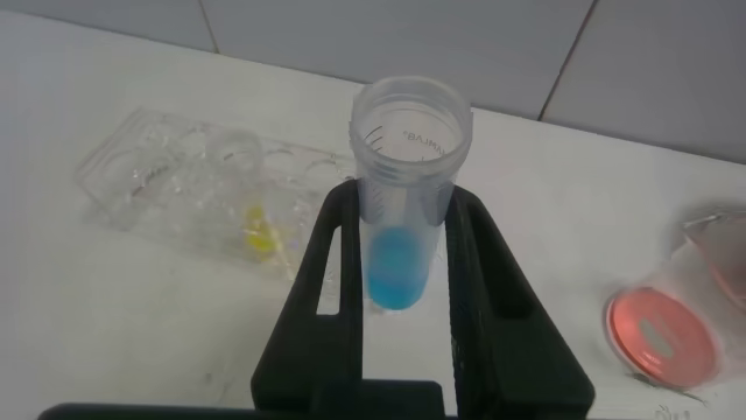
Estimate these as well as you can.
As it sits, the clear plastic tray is 5.3 cm tall.
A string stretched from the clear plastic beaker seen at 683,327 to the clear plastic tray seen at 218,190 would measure 38.2 cm.
